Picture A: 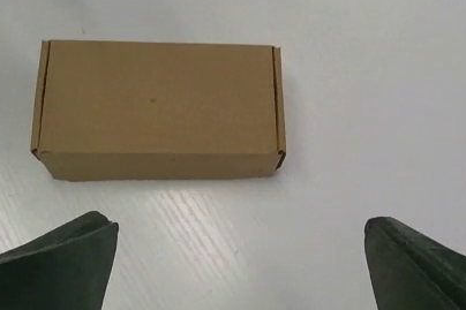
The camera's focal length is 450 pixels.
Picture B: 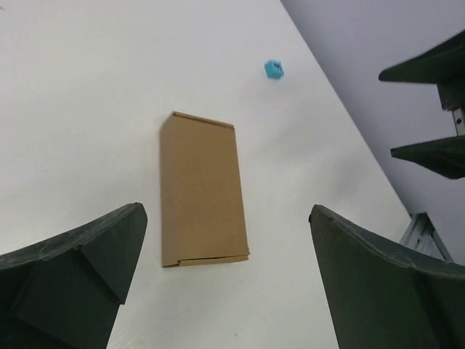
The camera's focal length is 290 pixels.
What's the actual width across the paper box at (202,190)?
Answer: ~0.099 m
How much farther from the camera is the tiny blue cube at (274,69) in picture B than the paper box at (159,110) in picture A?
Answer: 0.208 m
